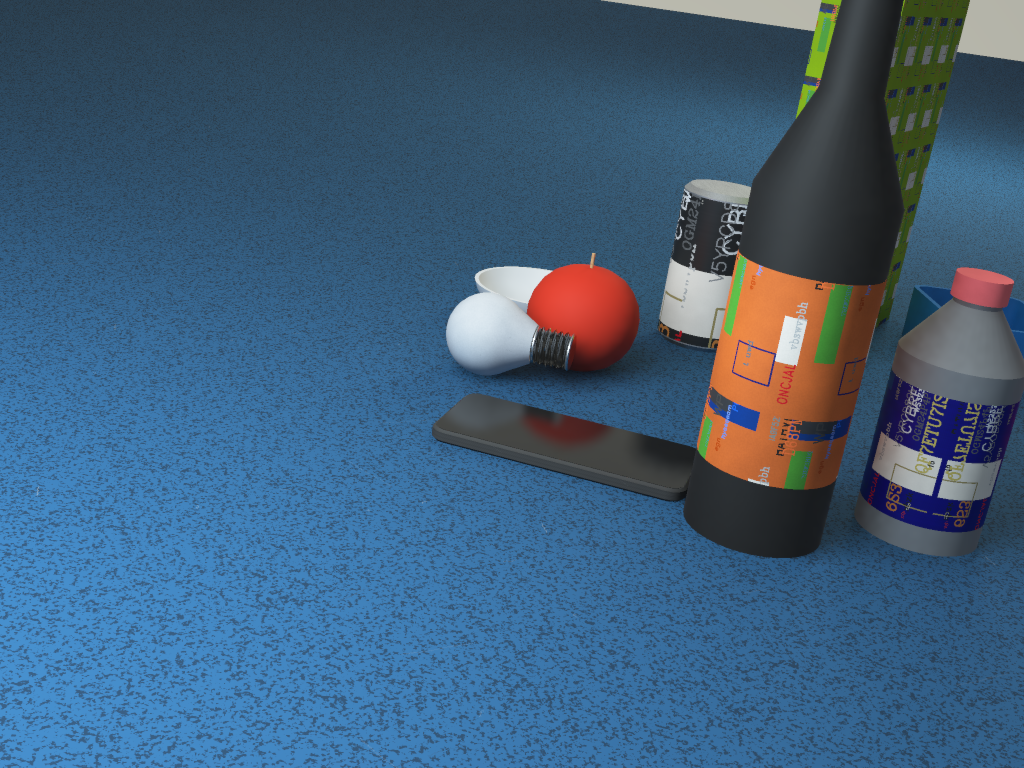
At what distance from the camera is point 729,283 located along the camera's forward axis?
3.250 feet

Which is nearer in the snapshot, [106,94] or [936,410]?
[936,410]

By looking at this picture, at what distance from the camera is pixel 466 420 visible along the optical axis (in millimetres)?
785

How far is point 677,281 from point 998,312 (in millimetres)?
335

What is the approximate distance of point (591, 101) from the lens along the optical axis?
2297 mm

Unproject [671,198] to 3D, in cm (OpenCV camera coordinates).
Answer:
(19.1, -22.2, 157.3)

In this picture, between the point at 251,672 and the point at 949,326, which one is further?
the point at 949,326

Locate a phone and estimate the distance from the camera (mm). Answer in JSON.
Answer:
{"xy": [568, 446], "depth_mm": 770}

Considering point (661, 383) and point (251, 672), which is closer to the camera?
point (251, 672)

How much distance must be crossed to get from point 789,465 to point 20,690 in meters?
0.378

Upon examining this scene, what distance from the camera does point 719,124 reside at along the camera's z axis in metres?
2.260

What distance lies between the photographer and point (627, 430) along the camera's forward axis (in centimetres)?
83.2

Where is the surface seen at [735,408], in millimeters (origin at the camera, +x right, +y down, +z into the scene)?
(114, 13, 674)

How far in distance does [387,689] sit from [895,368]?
351 mm

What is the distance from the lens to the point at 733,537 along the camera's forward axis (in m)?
0.689

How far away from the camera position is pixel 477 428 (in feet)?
2.545

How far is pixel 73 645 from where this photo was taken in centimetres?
52.1

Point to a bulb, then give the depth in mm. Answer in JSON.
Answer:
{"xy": [503, 337], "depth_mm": 859}

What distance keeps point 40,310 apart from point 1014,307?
0.795 metres
